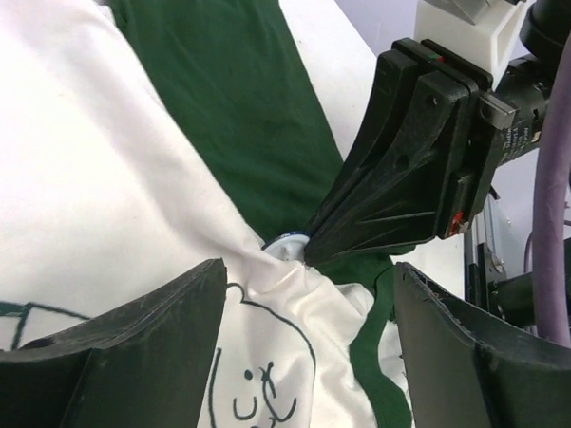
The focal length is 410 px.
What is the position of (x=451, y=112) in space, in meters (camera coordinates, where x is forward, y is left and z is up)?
(0.186, -0.078, 0.047)

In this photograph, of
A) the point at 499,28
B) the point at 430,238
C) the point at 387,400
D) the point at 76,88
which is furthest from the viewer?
the point at 387,400

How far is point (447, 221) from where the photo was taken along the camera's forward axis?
0.230 metres

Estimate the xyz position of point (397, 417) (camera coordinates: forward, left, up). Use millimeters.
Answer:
(268, -76, -137)

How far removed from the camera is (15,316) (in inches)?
6.11

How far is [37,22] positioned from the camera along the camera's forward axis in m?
0.211

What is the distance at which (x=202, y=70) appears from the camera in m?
0.287

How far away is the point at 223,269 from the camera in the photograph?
0.148 m

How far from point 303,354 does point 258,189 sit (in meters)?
0.109

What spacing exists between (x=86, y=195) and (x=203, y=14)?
189 millimetres

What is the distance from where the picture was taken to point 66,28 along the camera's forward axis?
0.219m

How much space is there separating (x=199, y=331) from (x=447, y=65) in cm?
16.3

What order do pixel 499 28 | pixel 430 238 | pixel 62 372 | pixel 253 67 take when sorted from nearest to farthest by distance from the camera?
pixel 62 372, pixel 499 28, pixel 430 238, pixel 253 67

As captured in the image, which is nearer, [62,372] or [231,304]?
[62,372]

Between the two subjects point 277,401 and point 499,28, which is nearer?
point 499,28

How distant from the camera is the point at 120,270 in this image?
18.9cm

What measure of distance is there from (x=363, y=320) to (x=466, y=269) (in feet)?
0.868

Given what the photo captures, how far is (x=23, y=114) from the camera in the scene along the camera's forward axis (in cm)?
19.0

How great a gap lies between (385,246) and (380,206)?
32 mm

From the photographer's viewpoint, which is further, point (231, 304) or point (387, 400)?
point (387, 400)

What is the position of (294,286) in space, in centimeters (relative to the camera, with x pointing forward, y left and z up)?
(24.7, -0.6, -4.3)

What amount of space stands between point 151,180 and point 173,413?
143 millimetres

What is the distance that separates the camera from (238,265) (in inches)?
9.28
